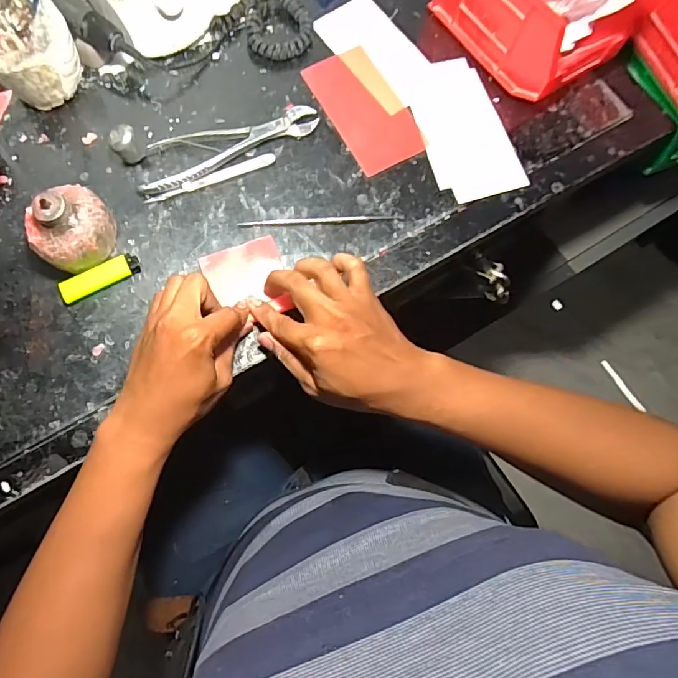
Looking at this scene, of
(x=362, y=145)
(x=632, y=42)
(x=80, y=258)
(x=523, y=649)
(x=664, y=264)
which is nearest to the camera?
(x=523, y=649)

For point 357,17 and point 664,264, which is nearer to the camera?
point 357,17

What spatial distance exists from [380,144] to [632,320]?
3.531ft

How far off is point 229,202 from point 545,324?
1.110 m

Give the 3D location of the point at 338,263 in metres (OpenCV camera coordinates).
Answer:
(-0.003, -0.065, 0.409)

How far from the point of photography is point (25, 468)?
38.5 cm

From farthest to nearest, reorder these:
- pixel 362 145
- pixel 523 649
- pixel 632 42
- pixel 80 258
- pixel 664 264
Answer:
pixel 664 264 → pixel 632 42 → pixel 362 145 → pixel 80 258 → pixel 523 649

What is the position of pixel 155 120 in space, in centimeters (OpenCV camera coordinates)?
(-19.3, -23.1, 47.3)

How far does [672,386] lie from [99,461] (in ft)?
4.437

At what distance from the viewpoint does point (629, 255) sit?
1314mm

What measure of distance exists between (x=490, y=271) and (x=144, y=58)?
440 mm

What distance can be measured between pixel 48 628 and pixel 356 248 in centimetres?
39.3

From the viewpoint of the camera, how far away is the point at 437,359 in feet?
1.351

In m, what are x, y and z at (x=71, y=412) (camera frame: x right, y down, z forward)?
(-0.243, 0.066, 0.403)

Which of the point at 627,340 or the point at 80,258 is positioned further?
the point at 627,340

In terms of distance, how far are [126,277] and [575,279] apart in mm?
1192

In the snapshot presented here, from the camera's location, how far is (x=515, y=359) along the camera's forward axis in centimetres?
125.9

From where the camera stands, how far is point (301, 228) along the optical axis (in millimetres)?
471

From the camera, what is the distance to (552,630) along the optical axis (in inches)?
9.32

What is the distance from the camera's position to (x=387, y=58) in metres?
0.521

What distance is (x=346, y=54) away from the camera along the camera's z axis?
518 millimetres

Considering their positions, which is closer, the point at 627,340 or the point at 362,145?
the point at 362,145

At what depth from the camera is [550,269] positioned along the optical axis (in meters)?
0.698
